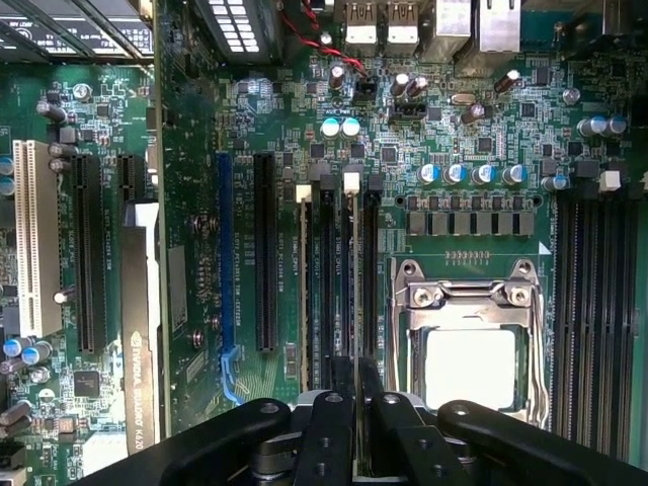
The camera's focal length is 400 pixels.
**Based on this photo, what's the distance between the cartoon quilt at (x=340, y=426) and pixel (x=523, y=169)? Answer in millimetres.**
I can't find the cartoon quilt in this picture.

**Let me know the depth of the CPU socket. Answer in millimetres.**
The CPU socket sits 186 millimetres from the camera.

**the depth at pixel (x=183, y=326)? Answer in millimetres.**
The distance between the lens and pixel (x=183, y=326) is 131 millimetres.

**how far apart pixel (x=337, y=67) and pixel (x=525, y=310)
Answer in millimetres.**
Measured point to point, pixel (x=337, y=67) and pixel (x=525, y=310) are 142 millimetres apart.

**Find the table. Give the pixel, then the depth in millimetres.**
This photo doesn't show any table.

